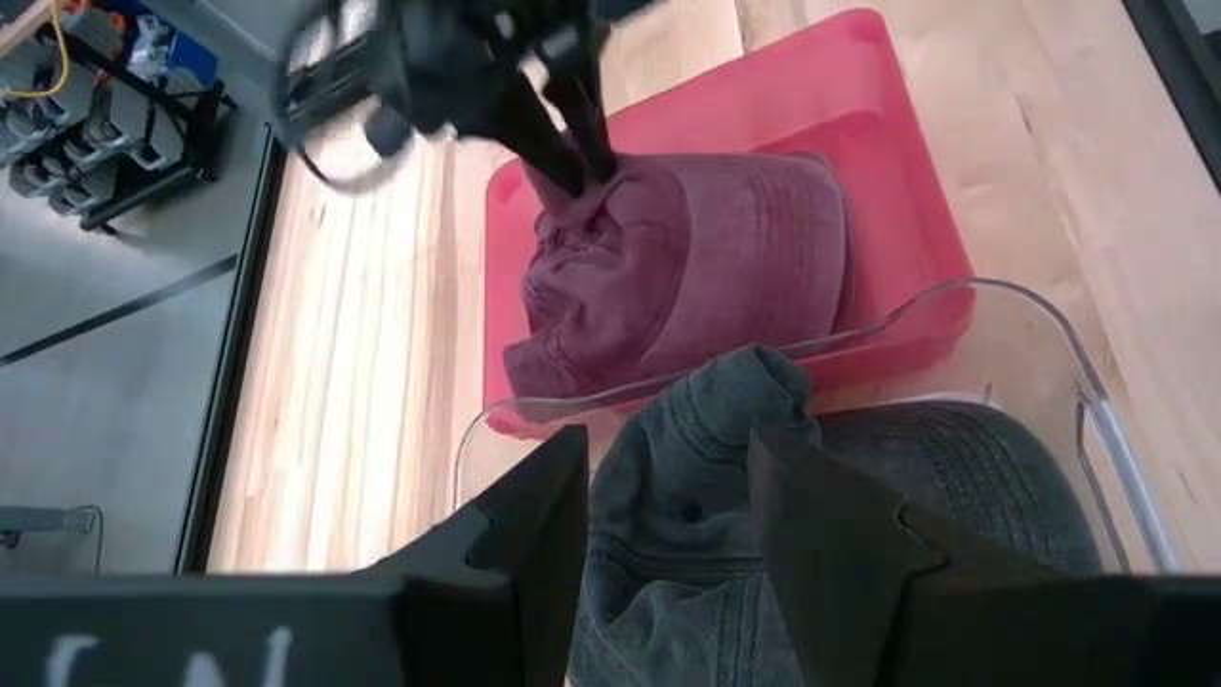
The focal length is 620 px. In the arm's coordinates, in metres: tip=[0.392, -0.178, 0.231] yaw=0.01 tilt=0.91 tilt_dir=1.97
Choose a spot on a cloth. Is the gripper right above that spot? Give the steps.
Cloth: pixel (680, 626)
Spot straight below the gripper: (856, 587)
Offset right in the picture ≈ -0.045 m
Offset up in the picture ≈ -0.021 m
Picture right, in the arm's axes = (cos(yaw), sin(yaw)) = (cos(0.01), sin(0.01)) = (1.000, 0.010)
Picture up, in the arm's axes = (-sin(yaw), cos(yaw)) = (-0.010, 1.000)
Move = offset right * picture right + offset up * picture up = -0.045 * (1.000, 0.010) + (-0.021) * (-0.010, 1.000) = (-0.045, -0.021) m
New position = tip + move = (0.392, -0.178) + (-0.045, -0.021) = (0.347, -0.199) m
Distance to move = sqrt((-0.045)^2 + (-0.021)^2) = 0.050 m
Lined up (within 0.02 m)? 0.050 >= 0.02, so no
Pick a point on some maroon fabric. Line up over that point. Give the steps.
Maroon fabric: pixel (693, 256)
Spot straight below the gripper: (856, 587)
Offset right in the picture ≈ -0.041 m
Offset up in the picture ≈ 0.149 m
Picture right, in the arm's axes = (cos(yaw), sin(yaw)) = (cos(0.01), sin(0.01)) = (1.000, 0.010)
Picture up, in the arm's axes = (-sin(yaw), cos(yaw)) = (-0.010, 1.000)
Move = offset right * picture right + offset up * picture up = -0.041 * (1.000, 0.010) + 0.149 * (-0.010, 1.000) = (-0.042, 0.149) m
New position = tip + move = (0.392, -0.178) + (-0.042, 0.149) = (0.350, -0.029) m
Distance to move = sqrt((-0.042)^2 + 0.149^2) = 0.155 m
Already lined up (within 0.02 m)? 0.155 >= 0.02, so no
